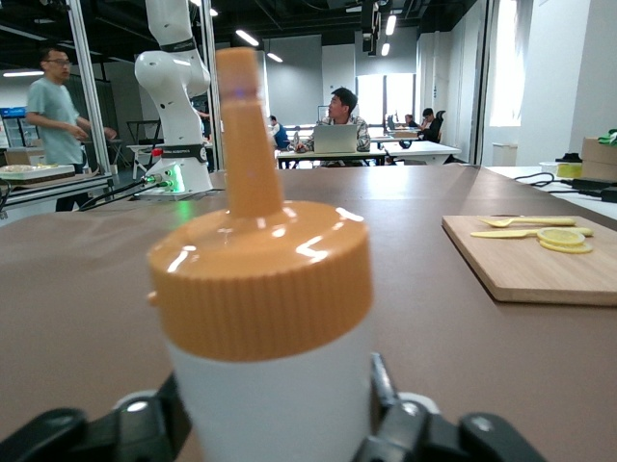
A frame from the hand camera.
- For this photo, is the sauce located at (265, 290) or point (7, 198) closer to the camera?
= sauce located at (265, 290)
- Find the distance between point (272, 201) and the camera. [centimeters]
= 9.5
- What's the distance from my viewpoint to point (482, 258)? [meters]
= 0.468
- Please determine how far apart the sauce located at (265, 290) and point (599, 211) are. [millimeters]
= 923
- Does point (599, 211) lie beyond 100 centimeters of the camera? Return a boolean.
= False
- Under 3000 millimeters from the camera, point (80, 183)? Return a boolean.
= True
